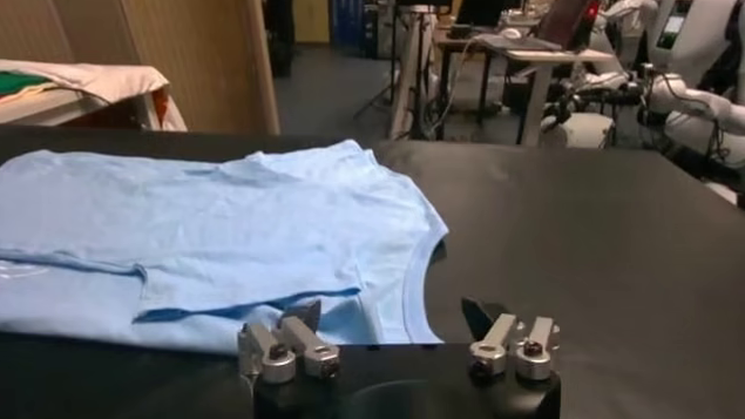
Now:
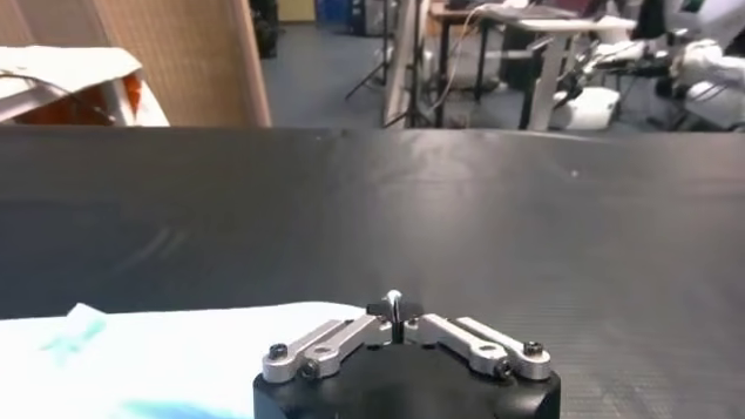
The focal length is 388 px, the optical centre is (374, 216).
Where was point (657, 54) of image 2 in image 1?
[629, 85]
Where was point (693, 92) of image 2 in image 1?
[668, 119]
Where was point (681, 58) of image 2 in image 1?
[649, 89]
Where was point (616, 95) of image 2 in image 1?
[610, 121]
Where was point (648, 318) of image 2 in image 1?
[522, 265]
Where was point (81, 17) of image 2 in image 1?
[116, 36]
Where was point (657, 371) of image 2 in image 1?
[515, 292]
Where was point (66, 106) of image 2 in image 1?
[106, 114]
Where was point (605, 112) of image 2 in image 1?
[600, 136]
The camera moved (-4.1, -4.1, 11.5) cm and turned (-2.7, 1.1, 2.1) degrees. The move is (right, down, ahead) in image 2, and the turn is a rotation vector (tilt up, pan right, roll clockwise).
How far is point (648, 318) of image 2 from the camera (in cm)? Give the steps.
Same point in image 1: (522, 265)
Lens distortion: small
Without the rotation = (522, 265) rotated by (2.7, -1.1, -2.1) degrees = (514, 241)
Parallax in x = 514 - 648 = -134 px
Pixels from centre = 514 - 374 = 140 px
Depth = (focal length × move right - pixels from centre × move ahead) / parallax = (388 × (-4.1) - 140 × 11.5) / (-134) = (-1590.8 - 1610) / (-134) = -3200.8 / (-134) = 23.9 cm
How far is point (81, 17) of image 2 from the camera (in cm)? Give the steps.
Same point in image 1: (116, 36)
Lens distortion: small
Without the rotation = (116, 36) rotated by (2.7, -1.1, -2.1) degrees = (92, 21)
Parallax in x = 92 - 81 = 11 px
Pixels from centre = 92 - 374 = -282 px
Depth = (focal length × move right - pixels from centre × move ahead) / parallax = (388 × (-4.1) - (-282) × 11.5) / 11 = (-1590.8 - (-3243)) / 11 = 1652.2 / 11 = 150.2 cm
